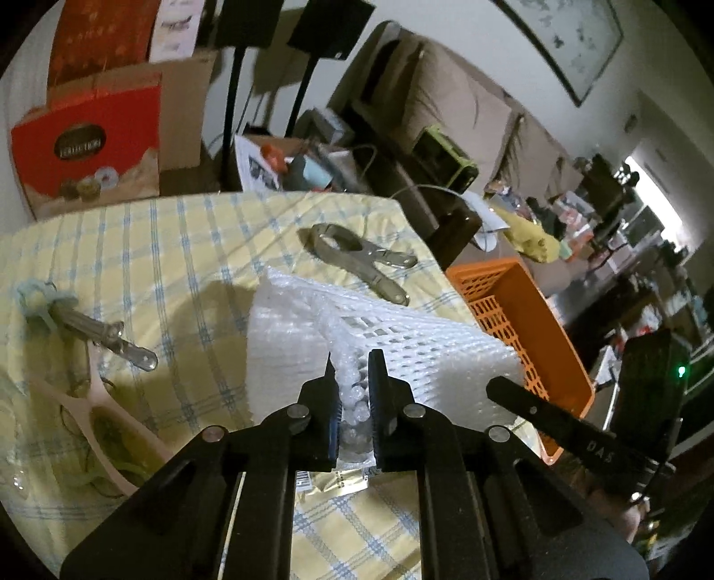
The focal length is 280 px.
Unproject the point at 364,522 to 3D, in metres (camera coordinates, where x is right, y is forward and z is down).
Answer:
(0.007, 0.129, 0.153)

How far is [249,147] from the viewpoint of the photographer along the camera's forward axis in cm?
52.8

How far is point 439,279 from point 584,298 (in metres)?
3.483

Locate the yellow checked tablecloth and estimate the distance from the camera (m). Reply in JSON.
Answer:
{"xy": [179, 250], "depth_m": 0.196}

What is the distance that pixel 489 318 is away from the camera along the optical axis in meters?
0.463

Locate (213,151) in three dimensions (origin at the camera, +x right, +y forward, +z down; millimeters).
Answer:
(-517, 821, -493)

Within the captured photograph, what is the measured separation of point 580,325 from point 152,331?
3016 mm

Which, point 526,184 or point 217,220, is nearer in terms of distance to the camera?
point 217,220

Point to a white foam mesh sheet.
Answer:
(415, 344)

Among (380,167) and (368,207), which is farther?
(380,167)

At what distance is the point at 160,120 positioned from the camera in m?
0.361

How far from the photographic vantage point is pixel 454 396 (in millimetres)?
148

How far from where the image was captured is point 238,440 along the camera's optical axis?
0.216 ft

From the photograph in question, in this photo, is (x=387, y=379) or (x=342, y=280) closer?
(x=387, y=379)

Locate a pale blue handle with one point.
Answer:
(49, 294)

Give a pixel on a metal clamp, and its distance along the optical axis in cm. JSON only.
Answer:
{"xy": [357, 259], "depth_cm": 24.9}

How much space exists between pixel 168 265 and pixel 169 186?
40.3 centimetres

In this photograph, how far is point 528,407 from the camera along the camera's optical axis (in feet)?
0.450

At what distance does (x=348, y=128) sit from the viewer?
0.761 m

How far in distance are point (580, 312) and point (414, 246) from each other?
2991mm

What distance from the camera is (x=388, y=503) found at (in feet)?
0.466
